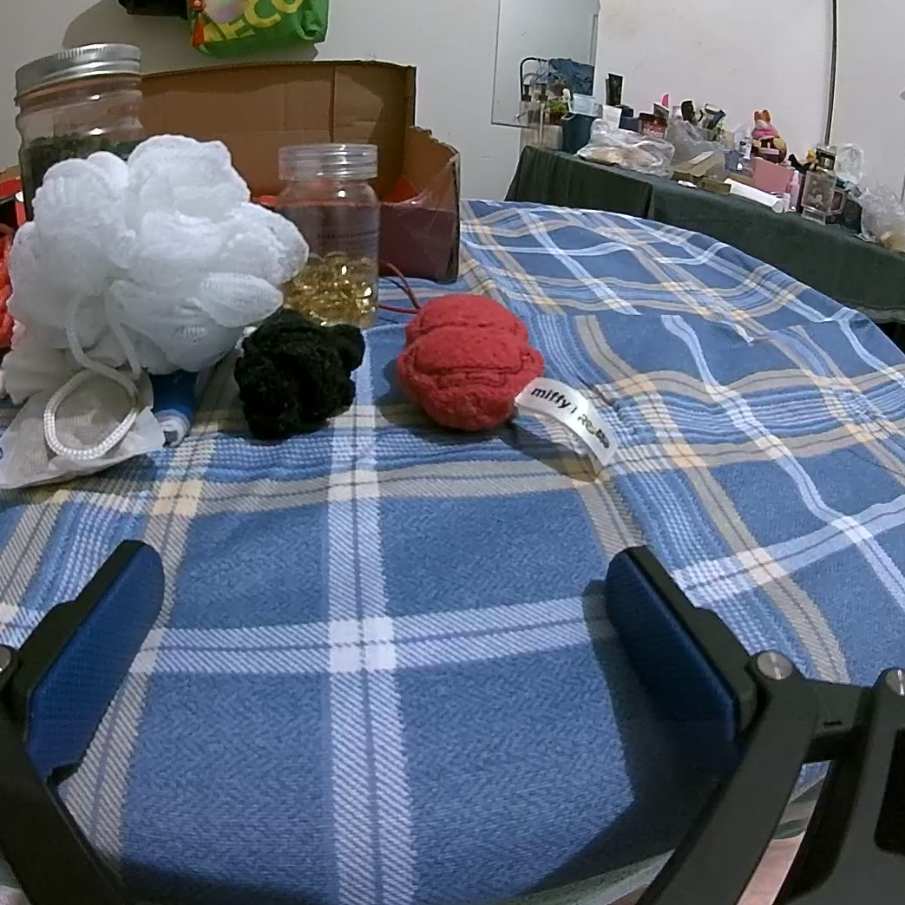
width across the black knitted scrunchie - 0.04 meters.
